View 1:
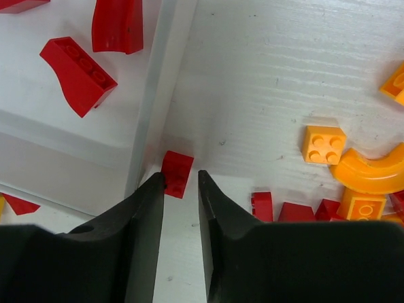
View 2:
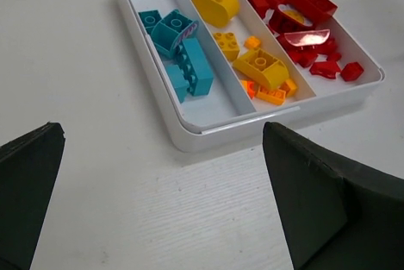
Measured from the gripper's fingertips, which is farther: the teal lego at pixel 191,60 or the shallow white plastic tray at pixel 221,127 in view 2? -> The teal lego
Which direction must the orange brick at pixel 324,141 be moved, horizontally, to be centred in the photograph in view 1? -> Left
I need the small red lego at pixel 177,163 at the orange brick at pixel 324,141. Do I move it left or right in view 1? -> Right
